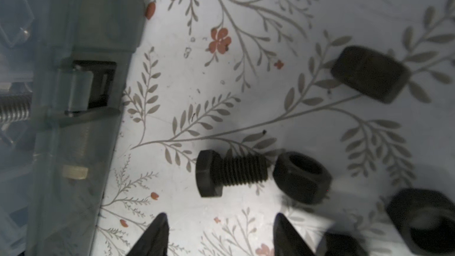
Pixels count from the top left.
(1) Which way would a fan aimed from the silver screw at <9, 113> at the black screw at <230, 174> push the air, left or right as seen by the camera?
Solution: Right.
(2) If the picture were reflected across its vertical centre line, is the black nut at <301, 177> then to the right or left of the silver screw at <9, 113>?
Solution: Left.
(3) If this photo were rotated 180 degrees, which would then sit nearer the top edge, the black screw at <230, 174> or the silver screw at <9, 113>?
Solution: The black screw.
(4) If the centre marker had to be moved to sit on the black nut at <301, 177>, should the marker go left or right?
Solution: Right.
